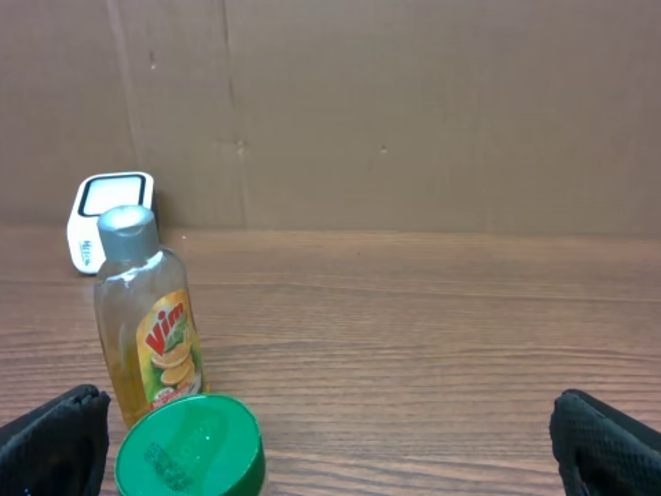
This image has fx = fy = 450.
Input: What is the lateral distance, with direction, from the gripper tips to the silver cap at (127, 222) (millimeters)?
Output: 121 mm to the left or so.
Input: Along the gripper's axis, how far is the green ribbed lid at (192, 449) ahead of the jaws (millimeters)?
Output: Around 76 mm forward.
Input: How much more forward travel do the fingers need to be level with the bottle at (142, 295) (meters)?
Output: About 0.153 m.
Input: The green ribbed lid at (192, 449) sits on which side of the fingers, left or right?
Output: Hmm, left.
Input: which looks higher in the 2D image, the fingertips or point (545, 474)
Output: In the 2D image, the fingertips appear higher than point (545, 474).
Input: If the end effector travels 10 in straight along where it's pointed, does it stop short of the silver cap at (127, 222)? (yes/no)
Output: No
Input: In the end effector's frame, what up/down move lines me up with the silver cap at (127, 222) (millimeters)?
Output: The up/down move of the end effector in its own frame that lines it up with the silver cap at (127, 222) is 21 mm down.
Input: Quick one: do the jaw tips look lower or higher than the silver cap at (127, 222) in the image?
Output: The jaw tips are lower in the image.
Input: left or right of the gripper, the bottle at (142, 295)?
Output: Looks like left.
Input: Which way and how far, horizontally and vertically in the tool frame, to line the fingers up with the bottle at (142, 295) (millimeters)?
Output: In the tool frame, pointing the fingers straight at the bottle at (142, 295) calls for a shift of 116 mm to the left and 64 mm down.
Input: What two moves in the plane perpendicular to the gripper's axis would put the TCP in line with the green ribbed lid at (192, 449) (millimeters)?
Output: Shift 69 mm to the left and 101 mm down.
